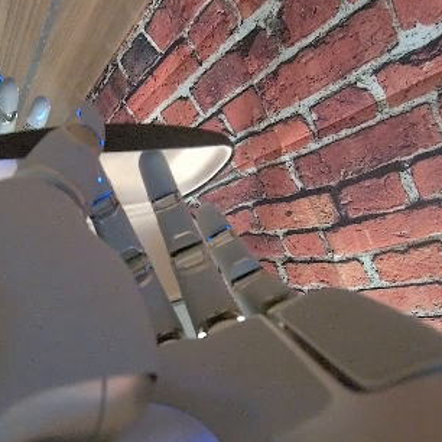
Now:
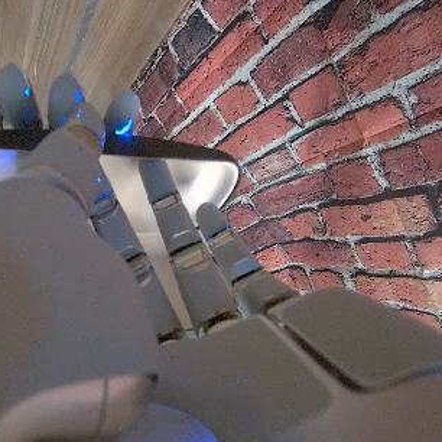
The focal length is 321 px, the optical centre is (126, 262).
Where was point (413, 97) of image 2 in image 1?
[314, 115]
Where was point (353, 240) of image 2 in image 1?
[281, 233]
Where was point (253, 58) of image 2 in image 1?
[191, 77]
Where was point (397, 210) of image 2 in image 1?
[311, 206]
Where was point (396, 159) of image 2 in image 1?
[306, 164]
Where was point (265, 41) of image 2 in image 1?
[199, 63]
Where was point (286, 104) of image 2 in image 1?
[221, 117]
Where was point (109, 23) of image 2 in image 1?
[61, 49]
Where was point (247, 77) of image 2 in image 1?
[187, 93]
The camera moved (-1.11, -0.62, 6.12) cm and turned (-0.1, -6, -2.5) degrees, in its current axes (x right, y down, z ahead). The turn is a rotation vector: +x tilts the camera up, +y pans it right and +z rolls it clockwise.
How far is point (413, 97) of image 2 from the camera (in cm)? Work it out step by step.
Match in image 1: (314, 115)
Lens distortion: small, but non-square pixels can throw off triangulation
Estimated depth ≈ 41.4 cm
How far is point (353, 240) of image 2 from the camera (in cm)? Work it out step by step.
Match in image 1: (281, 233)
Lens distortion: small
Corrected for the turn = (281, 233) rotated by (0.1, 6, 2.5) degrees = (326, 239)
Shift in x = 326 - 353 = -27 px
Pixels from centre = 326 - 126 = 200 px
Depth = (focal length * move right - pixels from centre * move ahead) / shift = (321 * (-1.11) - 200 * 6.12) / (-27) = (-356.31 - 1224) / (-27) = -1580.31 / (-27) = 58.5 cm
